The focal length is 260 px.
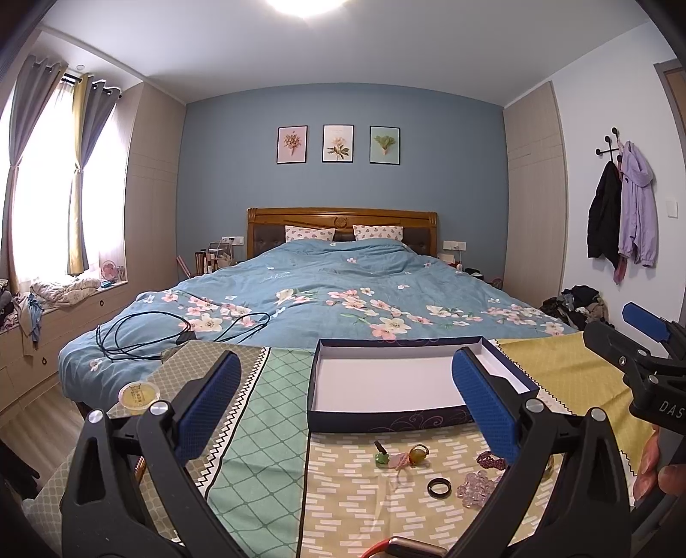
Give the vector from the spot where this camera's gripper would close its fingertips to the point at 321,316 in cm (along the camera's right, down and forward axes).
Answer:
(-6.6, 7.6, 59.1)

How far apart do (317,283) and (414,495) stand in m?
0.931

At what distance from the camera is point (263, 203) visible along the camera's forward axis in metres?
2.449

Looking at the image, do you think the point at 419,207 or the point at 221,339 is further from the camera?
the point at 419,207

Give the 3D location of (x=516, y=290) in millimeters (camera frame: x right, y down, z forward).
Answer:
(1742, 140, 2295)

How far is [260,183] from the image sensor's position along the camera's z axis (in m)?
2.413

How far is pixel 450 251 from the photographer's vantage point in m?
2.522

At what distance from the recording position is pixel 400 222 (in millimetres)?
2383

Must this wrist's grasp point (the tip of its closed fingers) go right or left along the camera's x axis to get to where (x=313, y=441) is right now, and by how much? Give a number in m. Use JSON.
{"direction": "left", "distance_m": 0.034}

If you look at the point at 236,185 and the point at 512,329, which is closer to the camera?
the point at 512,329

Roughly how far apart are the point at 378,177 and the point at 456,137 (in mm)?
973

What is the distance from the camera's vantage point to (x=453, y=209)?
244.3cm

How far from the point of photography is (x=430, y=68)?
177.2cm

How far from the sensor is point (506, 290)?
2490 mm

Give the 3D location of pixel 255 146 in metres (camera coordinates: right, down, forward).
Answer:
(-0.914, -1.318, 2.341)

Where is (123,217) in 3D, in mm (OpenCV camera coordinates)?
(-1935, -511, 1643)

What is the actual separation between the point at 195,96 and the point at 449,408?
11.076 ft

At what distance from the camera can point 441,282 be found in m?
1.421

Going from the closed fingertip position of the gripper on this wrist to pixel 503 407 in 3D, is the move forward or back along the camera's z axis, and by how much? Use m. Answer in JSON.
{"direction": "back", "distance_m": 0.067}

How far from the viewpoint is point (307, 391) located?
0.332 meters

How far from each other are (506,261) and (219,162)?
325.3cm

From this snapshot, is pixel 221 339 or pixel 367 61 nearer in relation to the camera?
pixel 221 339

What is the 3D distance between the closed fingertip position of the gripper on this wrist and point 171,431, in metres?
0.092

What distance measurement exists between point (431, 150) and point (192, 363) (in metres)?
2.661

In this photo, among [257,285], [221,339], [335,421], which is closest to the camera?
[335,421]

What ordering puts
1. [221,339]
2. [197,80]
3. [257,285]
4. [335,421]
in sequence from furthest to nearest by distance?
[197,80] > [257,285] > [221,339] > [335,421]

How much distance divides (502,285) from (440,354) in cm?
265.5
